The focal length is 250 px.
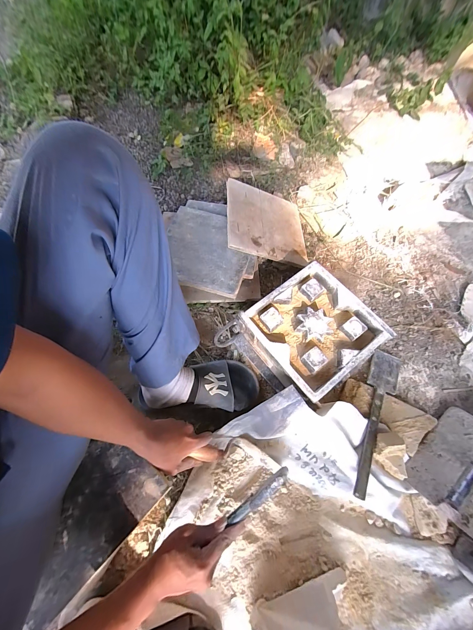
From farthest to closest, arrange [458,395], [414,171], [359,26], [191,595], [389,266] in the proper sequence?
[359,26], [414,171], [389,266], [458,395], [191,595]

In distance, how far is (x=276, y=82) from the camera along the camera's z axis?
887 millimetres

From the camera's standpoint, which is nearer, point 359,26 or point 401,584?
point 401,584

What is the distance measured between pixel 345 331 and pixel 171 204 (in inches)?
26.25

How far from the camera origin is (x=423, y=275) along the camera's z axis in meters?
0.71

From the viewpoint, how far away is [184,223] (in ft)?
2.34

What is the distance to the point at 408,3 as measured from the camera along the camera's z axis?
1.32 meters

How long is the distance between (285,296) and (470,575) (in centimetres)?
59.4

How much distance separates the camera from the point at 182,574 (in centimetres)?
35.5

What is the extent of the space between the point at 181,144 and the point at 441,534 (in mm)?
1280

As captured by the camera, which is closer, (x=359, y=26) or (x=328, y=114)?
(x=328, y=114)

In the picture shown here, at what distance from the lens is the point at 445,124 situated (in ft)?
3.26

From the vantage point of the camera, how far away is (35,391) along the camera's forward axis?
0.25 m

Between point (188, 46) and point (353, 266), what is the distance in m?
0.89

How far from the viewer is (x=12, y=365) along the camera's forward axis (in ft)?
0.72

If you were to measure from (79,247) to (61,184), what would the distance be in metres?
0.07

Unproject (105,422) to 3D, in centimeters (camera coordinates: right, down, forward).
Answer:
(-17.6, 14.5, 33.1)

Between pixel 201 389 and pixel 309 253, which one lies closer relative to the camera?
pixel 201 389

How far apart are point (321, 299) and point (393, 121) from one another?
99.8 cm

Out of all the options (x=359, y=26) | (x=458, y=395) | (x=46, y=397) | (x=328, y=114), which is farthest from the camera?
(x=359, y=26)

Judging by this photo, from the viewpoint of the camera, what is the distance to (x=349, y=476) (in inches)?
19.81

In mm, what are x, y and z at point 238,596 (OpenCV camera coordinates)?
(3, 505, 443)

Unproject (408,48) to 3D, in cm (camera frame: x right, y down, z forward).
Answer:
(83.3, -129.6, 119.6)
